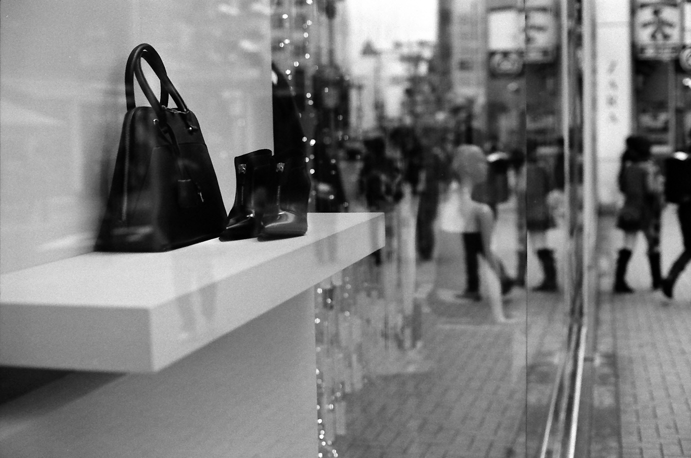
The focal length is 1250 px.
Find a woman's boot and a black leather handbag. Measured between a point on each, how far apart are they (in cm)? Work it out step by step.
Woman's boot: at (249, 195), depth ≈ 276.2 cm
Black leather handbag: at (159, 172), depth ≈ 253.5 cm
Difference in the image plane ≈ 16.9 cm
Depth difference = 276.2 - 253.5 = 22.7 cm
Straight-line distance = √(difference in the image plane² + depth difference²) = √(16.9² + 22.7²) = 28.3 cm
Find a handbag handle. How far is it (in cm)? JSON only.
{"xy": [144, 84], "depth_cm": 259.5}
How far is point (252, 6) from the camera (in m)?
3.476
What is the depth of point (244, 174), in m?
2.812
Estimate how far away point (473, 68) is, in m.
4.034
